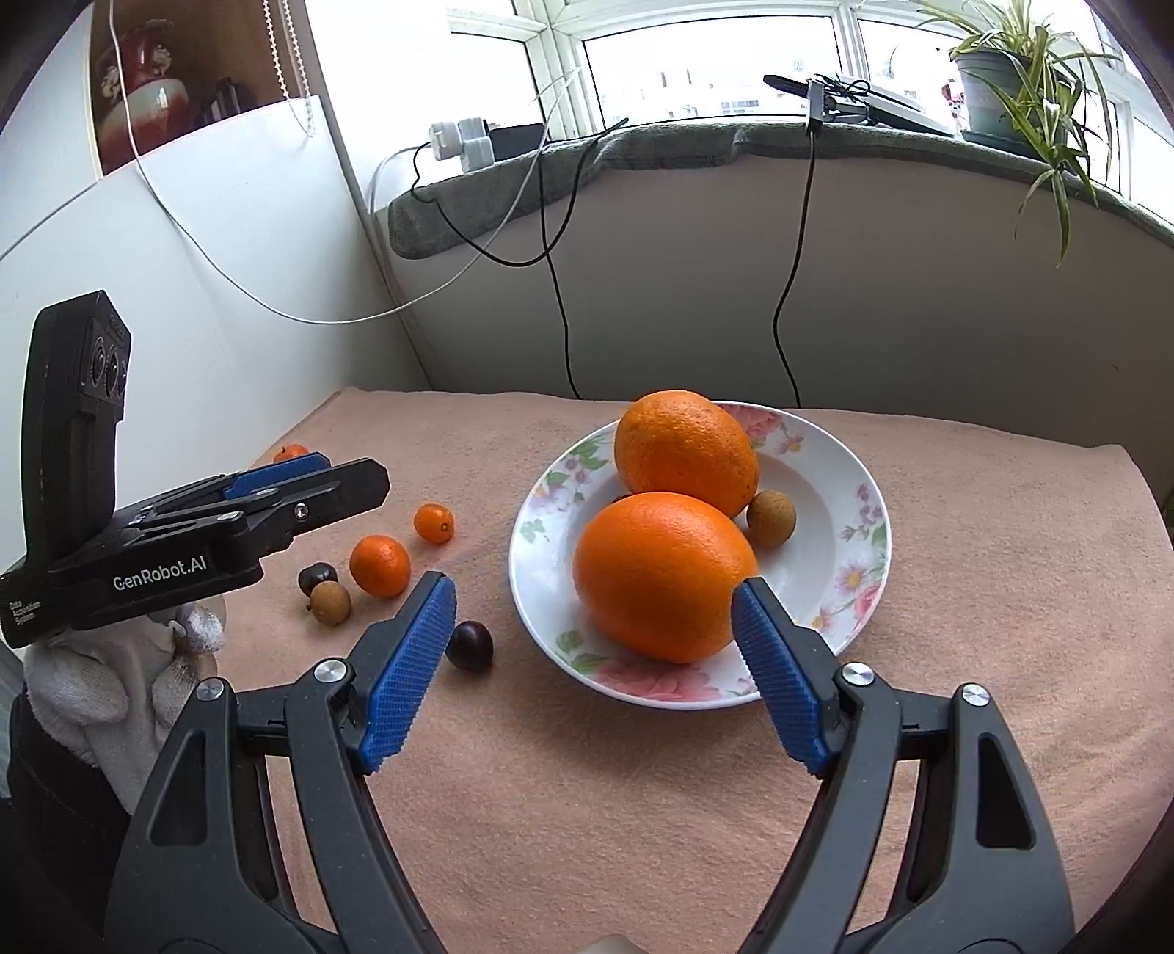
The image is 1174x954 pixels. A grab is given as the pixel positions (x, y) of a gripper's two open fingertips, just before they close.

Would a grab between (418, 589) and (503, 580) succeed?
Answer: No

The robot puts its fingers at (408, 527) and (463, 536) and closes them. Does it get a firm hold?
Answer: Yes

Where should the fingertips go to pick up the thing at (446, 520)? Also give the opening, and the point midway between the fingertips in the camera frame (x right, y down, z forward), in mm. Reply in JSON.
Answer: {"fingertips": [[406, 527], [467, 531]], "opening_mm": 48, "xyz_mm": [-97, 41, 270]}

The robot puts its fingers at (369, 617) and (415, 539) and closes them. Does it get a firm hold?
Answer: Yes

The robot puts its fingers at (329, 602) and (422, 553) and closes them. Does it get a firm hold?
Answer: No

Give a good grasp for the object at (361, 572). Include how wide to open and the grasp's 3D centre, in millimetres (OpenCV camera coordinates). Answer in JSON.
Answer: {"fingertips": [[367, 630], [401, 528]], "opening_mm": 76, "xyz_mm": [-122, 67, 244]}

